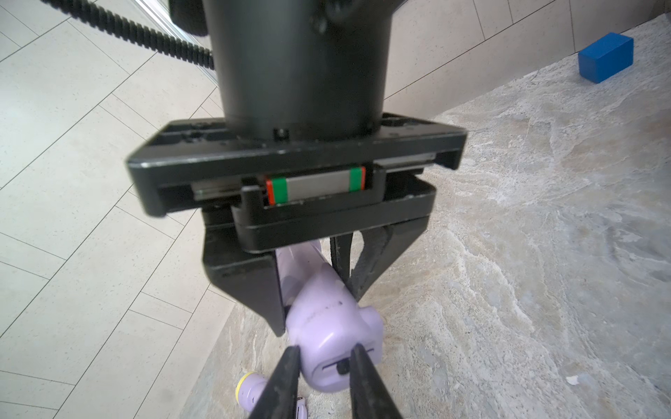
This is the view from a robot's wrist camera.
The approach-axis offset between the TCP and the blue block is 235 mm.
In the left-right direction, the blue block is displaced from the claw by 300 mm right.
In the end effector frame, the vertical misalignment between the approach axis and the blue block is 120 mm up.
